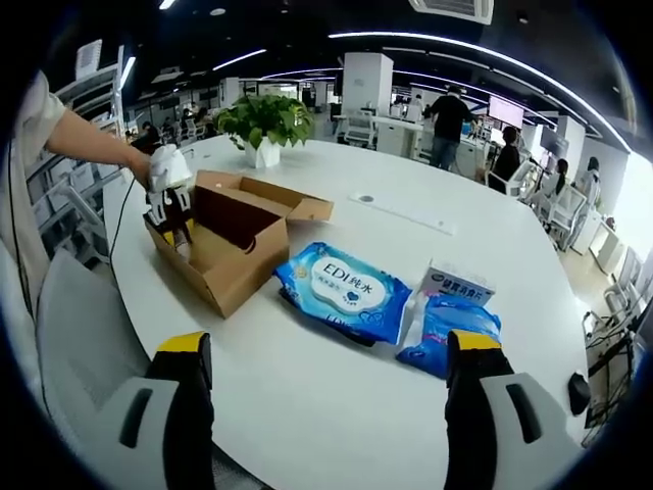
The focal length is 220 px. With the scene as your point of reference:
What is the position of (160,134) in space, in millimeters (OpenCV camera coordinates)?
(-4779, -3062, 4200)

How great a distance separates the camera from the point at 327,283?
11.32 inches

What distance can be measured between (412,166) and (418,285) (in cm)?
73.0

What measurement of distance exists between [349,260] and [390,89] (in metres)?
6.263

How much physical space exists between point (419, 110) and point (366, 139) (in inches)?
114.22

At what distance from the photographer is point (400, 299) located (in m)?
0.269

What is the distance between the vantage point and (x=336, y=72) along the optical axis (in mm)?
4685

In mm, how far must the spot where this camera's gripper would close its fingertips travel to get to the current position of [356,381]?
138

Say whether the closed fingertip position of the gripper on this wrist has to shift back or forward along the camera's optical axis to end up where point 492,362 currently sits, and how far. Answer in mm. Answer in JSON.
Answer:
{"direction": "back", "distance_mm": 67}

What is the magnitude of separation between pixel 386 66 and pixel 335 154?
17.573 feet

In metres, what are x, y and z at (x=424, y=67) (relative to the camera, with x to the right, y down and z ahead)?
(2.798, -4.961, 4.175)

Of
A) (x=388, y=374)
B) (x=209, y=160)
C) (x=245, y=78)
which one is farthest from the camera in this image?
(x=245, y=78)

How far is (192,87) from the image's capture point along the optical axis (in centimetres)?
420.4

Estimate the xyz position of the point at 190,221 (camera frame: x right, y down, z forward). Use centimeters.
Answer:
(-28.8, -4.2, 38.5)

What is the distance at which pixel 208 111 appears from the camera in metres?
4.638

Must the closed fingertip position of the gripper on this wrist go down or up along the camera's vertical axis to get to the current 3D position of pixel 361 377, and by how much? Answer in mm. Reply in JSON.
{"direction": "down", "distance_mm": 106}

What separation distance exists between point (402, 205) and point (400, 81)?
6.714 m

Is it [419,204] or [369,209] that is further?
[419,204]

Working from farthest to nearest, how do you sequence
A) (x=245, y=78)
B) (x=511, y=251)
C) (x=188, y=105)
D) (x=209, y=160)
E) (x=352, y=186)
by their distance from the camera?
(x=245, y=78) → (x=188, y=105) → (x=209, y=160) → (x=352, y=186) → (x=511, y=251)

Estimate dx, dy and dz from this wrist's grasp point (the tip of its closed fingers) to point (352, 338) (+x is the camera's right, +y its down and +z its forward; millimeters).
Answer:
(21, 68, 123)

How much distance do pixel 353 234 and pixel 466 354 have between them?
1.240 feet

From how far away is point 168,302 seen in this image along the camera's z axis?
274 millimetres

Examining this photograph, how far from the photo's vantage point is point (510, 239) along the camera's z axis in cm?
45.8

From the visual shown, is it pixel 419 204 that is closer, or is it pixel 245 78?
pixel 419 204

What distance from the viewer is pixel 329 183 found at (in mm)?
660

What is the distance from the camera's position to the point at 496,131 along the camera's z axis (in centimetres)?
202.8

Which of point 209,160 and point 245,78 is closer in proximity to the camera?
point 209,160
